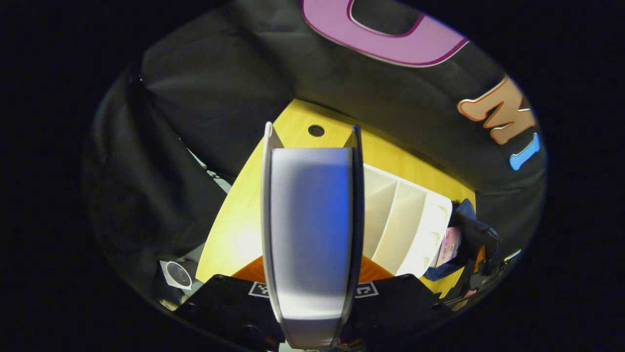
* **the point at (x=344, y=156) range from camera:** 8.0cm
* **far object the point at (x=230, y=101) vs the point at (x=244, y=132):** the point at (x=244, y=132)
* **the point at (x=426, y=209) depth:** 24.8cm
